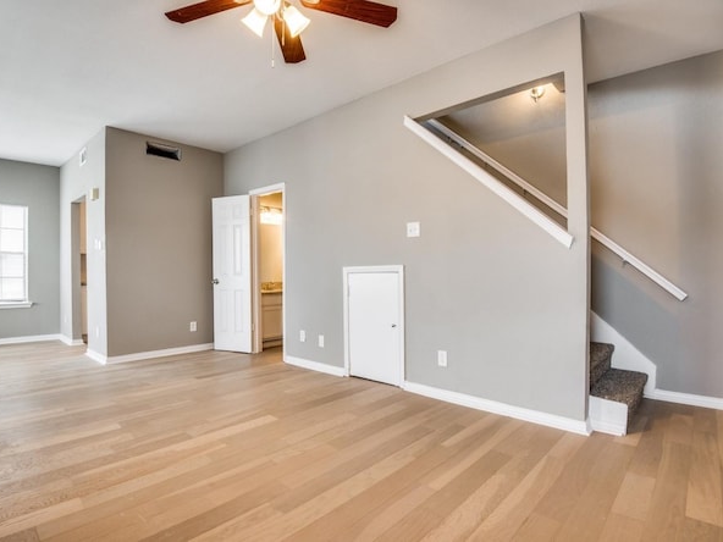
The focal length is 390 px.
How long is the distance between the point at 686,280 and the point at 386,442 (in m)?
2.75

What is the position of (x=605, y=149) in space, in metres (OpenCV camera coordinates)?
(2.17, -1.09, 3.57)

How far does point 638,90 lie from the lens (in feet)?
11.1

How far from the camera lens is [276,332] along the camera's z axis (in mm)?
5641

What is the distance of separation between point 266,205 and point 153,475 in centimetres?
448

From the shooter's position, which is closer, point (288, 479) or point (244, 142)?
point (288, 479)

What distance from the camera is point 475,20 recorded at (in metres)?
2.72

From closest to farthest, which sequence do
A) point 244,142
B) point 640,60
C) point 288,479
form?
1. point 288,479
2. point 640,60
3. point 244,142

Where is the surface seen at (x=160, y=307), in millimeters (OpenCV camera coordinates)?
(-2628, 472, 5078)

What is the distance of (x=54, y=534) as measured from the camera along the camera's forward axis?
5.23 feet

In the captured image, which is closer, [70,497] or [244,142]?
[70,497]

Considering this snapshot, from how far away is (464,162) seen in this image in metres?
3.12

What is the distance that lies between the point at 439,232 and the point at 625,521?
219 centimetres

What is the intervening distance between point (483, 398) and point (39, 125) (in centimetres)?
566

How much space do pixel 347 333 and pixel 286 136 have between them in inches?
98.8

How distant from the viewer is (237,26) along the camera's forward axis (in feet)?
9.06

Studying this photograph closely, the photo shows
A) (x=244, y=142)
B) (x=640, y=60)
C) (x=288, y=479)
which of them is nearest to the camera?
(x=288, y=479)

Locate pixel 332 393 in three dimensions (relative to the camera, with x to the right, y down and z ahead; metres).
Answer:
(-0.26, 1.08, 3.47)

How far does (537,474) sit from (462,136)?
3.46m

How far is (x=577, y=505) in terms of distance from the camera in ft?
5.95

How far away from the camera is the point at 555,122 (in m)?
3.78

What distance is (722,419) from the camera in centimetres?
286

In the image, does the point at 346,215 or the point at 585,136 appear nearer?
the point at 585,136
